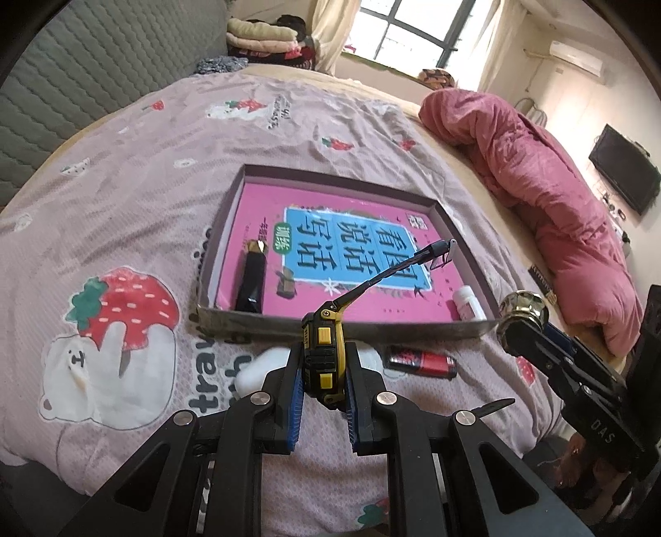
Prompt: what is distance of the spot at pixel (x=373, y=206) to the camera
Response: 36.0 cm

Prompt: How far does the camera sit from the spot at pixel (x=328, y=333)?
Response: 10.1 cm

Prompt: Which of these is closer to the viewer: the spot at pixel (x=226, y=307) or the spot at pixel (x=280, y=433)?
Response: The spot at pixel (x=280, y=433)

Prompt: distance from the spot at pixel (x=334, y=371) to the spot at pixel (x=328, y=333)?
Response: 1.6 cm

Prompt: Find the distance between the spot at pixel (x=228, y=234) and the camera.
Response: 25.4 cm

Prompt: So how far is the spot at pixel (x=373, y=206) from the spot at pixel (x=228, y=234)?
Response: 21.2 cm

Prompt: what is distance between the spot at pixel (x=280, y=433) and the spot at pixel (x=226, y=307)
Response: 15.2 cm

